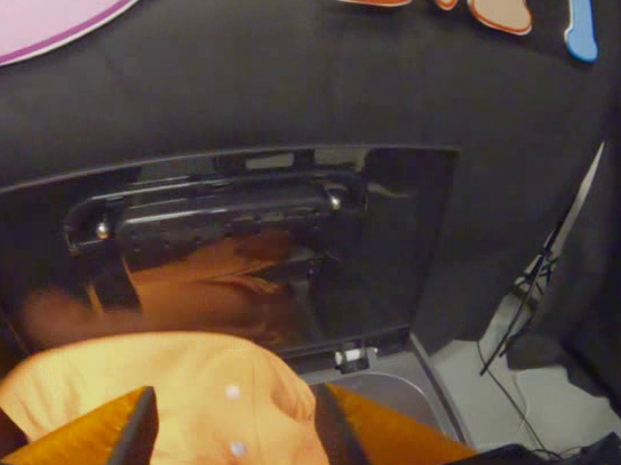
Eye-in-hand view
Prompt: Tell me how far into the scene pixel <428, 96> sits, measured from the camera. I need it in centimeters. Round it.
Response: 37

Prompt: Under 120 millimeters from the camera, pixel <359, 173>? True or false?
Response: False.

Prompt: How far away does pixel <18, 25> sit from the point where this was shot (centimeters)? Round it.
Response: 18

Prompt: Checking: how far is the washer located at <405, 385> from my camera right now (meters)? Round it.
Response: 0.33

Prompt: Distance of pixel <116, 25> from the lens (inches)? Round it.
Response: 9

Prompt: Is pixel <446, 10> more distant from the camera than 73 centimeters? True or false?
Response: False.

